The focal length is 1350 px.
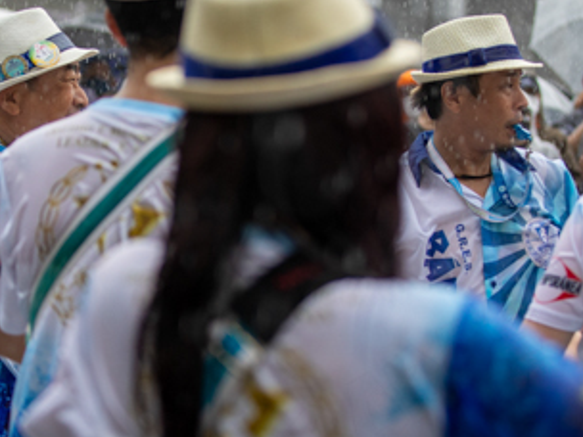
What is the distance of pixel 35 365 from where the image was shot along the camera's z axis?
232 centimetres

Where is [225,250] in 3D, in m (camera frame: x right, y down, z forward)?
(-0.07, 0.03, 1.46)

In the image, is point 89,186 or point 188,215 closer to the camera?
point 188,215

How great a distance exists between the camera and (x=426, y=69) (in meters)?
4.49

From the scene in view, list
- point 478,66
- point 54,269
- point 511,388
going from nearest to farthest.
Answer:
point 511,388 < point 54,269 < point 478,66

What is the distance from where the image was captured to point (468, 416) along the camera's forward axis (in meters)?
1.46

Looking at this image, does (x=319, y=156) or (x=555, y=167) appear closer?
(x=319, y=156)

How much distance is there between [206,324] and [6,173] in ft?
3.66

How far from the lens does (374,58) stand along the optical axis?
148 centimetres

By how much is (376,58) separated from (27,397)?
3.64ft

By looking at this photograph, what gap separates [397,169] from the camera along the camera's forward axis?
1.52m

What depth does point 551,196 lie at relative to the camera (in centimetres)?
447

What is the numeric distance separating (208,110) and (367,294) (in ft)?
0.87

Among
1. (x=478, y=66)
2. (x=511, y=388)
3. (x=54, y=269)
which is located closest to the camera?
(x=511, y=388)

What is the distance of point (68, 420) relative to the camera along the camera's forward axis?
1598mm

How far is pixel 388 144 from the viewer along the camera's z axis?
149cm

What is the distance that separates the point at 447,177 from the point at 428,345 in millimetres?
2894

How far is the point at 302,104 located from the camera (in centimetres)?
144

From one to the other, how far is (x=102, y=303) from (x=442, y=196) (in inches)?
112

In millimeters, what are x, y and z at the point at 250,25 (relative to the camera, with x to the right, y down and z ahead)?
(-44, -208, 1452)

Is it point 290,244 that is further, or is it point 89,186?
point 89,186

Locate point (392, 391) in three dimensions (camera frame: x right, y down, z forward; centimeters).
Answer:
(11, 19, 146)

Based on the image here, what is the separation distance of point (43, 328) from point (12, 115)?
1.80 meters
